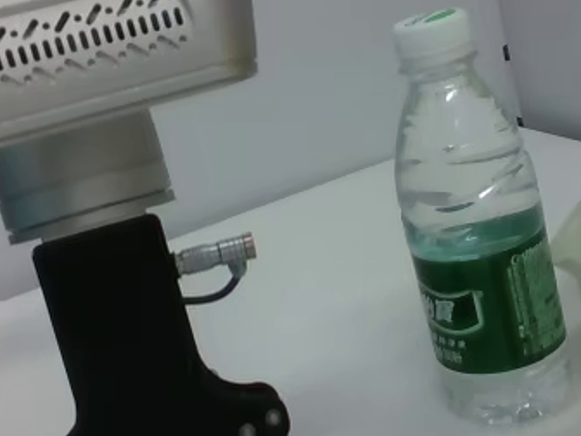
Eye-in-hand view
will need to grip the bottle at (467, 189), how wide is it
I need it in meters.
approximately 0.057m
What is the maximum extent of the bottle at (467, 189), in meters?
approximately 0.177m
Camera-to-bottle at (467, 189) range, in meters?
approximately 0.424m
